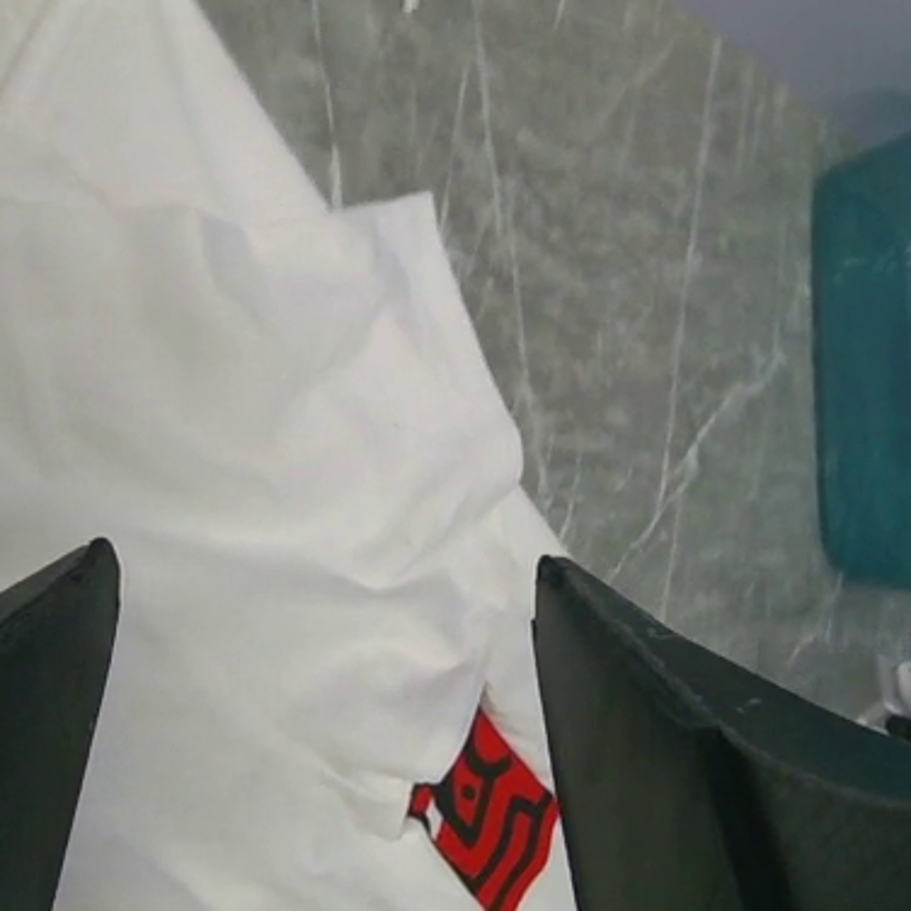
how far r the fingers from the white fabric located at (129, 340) 7.1 inches
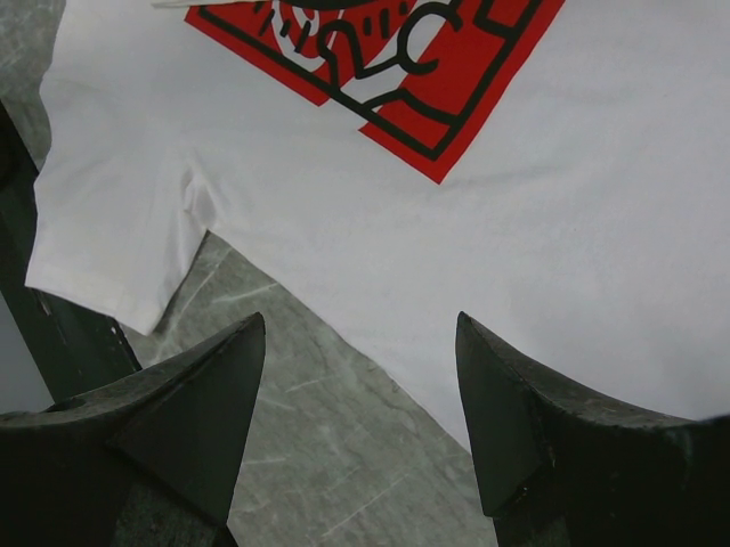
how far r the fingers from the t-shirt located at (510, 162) 6.2 inches
